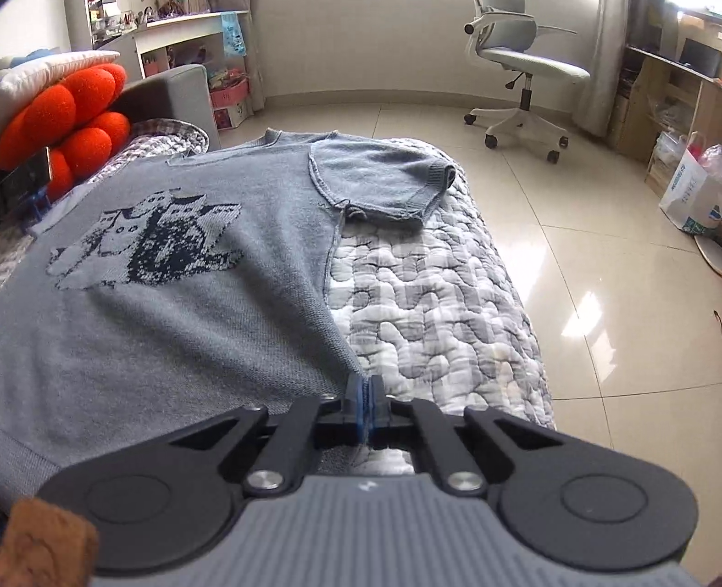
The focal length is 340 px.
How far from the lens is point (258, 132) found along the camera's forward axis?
1692 millimetres

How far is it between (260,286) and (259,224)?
81 millimetres

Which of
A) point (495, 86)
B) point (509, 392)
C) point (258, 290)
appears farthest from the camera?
point (495, 86)

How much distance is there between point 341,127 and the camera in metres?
1.64

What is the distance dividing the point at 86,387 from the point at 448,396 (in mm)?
244

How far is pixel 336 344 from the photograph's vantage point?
0.19 meters

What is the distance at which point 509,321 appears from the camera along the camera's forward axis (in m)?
0.23

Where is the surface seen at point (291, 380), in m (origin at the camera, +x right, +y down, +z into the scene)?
(-0.039, 0.049, 0.185)

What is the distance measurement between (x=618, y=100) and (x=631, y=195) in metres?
0.79

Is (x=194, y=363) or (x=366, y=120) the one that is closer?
(x=194, y=363)

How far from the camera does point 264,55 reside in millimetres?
1765

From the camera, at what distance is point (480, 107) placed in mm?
1872

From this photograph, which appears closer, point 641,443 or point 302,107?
point 641,443

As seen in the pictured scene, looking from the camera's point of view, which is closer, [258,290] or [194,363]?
[194,363]

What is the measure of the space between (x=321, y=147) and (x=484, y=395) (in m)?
0.34

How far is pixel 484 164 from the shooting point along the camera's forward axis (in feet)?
4.26

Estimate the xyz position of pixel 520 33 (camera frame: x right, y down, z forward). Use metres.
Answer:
(0.801, -1.327, 1.210)

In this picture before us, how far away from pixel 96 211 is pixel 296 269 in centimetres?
35.0

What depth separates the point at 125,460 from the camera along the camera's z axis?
0.177ft

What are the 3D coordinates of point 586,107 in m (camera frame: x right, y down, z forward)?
(1.401, -1.171, 1.542)

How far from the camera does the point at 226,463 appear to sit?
62mm

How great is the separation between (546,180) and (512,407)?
134.6cm

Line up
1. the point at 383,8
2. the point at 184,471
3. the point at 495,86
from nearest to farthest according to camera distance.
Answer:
the point at 184,471 → the point at 383,8 → the point at 495,86
